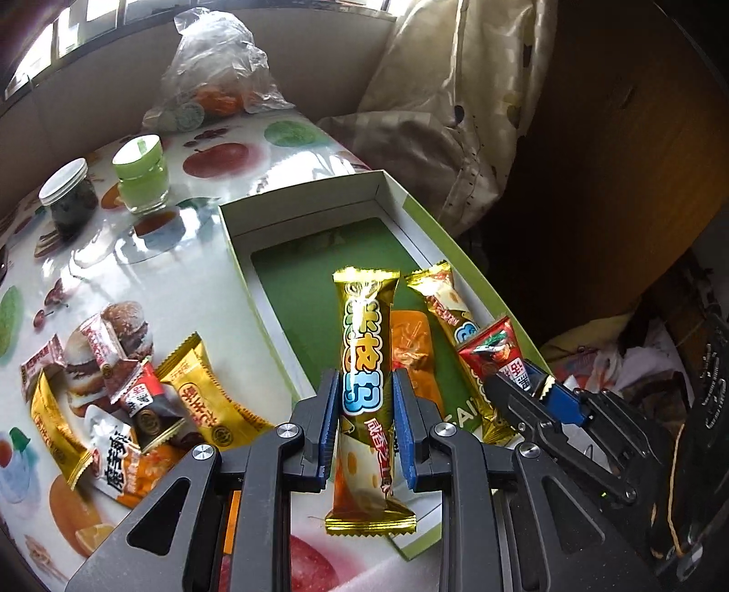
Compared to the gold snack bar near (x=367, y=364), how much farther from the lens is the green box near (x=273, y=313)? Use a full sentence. In this image, the green box near (x=273, y=313) is behind the gold snack bar near (x=367, y=364) by roughly 6.5 centimeters.
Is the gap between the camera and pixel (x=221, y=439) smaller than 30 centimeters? Yes.
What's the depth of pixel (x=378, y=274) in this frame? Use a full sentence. The estimated depth of pixel (x=378, y=274) from the camera is 13.6 centimeters.
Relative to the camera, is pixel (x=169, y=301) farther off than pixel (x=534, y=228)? No.
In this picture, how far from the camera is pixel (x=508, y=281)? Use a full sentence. The estimated depth of pixel (x=508, y=281) from the camera is 83.3 centimeters.
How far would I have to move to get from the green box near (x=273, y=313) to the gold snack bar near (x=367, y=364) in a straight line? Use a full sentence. As the crow flies, the green box near (x=273, y=313) to the gold snack bar near (x=367, y=364) is 9.1 centimeters.
